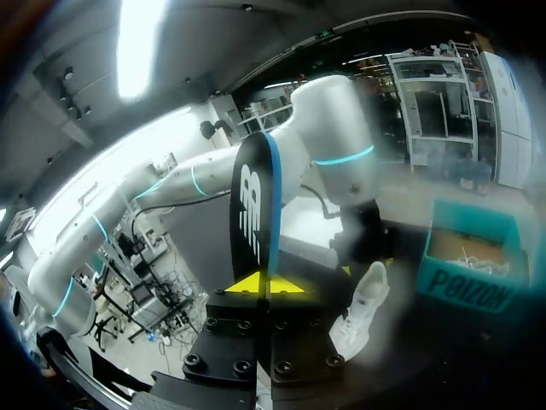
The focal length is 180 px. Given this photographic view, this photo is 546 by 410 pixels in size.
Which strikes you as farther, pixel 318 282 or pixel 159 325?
pixel 159 325

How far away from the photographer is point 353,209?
255 millimetres

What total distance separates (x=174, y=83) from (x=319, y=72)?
12.362 ft

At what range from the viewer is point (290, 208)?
0.900 m

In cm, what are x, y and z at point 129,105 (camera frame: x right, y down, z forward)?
(-346.0, -251.9, 298.2)

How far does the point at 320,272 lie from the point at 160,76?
4.532 meters

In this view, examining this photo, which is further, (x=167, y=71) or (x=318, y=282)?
(x=167, y=71)

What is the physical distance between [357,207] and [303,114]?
158mm

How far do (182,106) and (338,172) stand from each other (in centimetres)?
510.5

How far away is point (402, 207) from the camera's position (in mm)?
1658

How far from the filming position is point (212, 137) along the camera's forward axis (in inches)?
179.23

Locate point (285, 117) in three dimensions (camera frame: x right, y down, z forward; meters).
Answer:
(0.444, -2.181, 4.051)

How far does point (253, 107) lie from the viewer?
3.790m

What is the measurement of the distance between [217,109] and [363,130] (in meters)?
5.306

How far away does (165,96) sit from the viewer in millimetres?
3517

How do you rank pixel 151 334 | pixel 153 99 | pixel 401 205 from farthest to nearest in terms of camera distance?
pixel 153 99 > pixel 401 205 > pixel 151 334

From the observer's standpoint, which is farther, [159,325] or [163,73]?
[163,73]

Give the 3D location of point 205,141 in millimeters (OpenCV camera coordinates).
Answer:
(-1675, -1742, 4441)

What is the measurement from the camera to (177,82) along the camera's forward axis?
11.227ft

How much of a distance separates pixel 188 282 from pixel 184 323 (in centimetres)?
62.3

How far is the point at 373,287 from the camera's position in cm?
39.8

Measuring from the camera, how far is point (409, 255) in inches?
18.58

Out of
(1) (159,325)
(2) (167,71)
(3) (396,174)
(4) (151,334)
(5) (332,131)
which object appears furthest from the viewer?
(2) (167,71)
